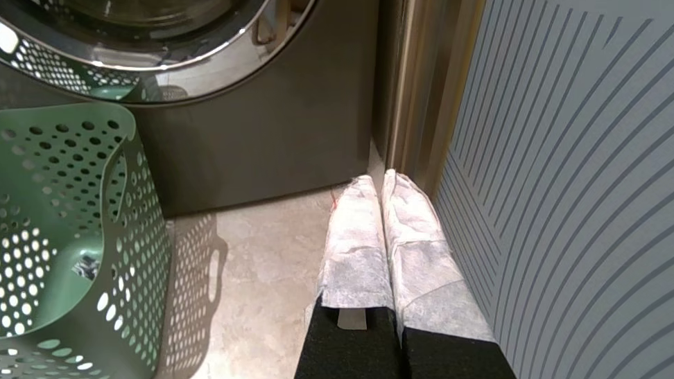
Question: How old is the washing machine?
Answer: Can't tell from the photo.

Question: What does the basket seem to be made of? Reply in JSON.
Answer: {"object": "basket", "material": "plastic"}

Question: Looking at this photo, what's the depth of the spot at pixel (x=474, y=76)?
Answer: 35.6 cm

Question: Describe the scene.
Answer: A green basket full of holes stands on a beige, stone-look floor in front of a dark grey front-loading machine. On the right is a pale panel with curved grey stripes, next to a gold-brown frame. Two cloth-wrapped gripper fingers with black bases reach in from the bottom.

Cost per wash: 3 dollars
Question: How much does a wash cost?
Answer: A wash costs 3 dollars.

